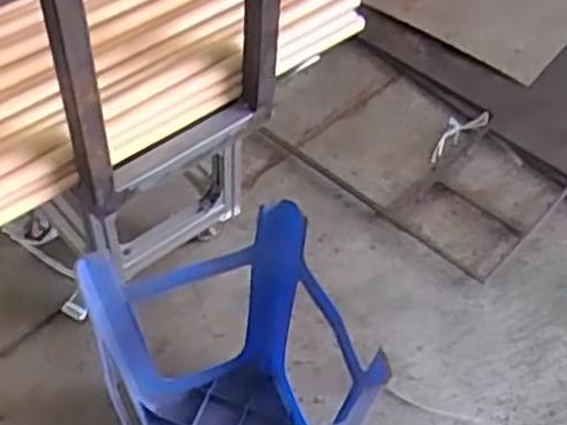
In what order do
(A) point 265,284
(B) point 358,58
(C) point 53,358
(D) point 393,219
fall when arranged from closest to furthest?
(A) point 265,284, (C) point 53,358, (D) point 393,219, (B) point 358,58

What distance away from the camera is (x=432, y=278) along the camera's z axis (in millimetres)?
1626

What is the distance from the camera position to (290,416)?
134.1 centimetres

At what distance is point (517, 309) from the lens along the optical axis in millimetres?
1593

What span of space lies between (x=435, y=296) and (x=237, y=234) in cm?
44.0

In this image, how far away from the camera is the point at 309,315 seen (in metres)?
1.489

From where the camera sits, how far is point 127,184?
1211 millimetres

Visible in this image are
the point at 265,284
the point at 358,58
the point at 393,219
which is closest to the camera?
the point at 265,284

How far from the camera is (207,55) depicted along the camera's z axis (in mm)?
1326

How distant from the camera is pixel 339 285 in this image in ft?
5.315

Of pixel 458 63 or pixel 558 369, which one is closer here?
pixel 558 369

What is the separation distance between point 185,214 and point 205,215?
42 mm

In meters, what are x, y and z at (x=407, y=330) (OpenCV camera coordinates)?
(0.244, 0.233, 1.522)

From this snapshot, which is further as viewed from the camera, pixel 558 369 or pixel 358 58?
pixel 358 58

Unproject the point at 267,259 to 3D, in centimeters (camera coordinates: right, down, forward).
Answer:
(-2.5, 7.2, 118.9)

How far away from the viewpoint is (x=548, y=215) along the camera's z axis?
69.62 inches

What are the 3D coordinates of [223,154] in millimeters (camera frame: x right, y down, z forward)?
(-108, -104, 1393)

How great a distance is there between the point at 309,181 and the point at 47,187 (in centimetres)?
74.0

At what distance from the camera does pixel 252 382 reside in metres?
1.374

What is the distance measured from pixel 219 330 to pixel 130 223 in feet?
0.940

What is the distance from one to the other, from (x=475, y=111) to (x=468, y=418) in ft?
2.816

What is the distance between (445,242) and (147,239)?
0.648 m

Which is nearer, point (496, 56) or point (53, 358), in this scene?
point (53, 358)
